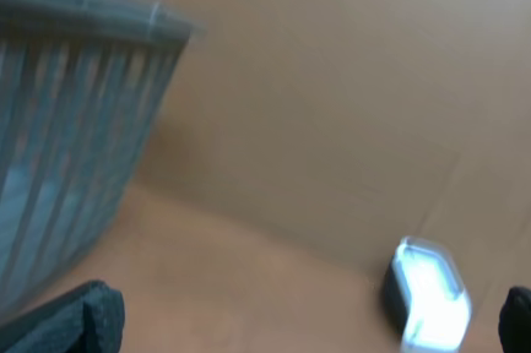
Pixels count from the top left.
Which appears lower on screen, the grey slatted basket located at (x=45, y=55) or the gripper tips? The gripper tips.
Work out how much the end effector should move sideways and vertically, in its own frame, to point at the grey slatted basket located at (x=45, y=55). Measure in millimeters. 132mm to the left / 33mm up.
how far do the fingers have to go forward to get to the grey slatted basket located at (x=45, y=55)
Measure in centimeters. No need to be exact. 13cm.
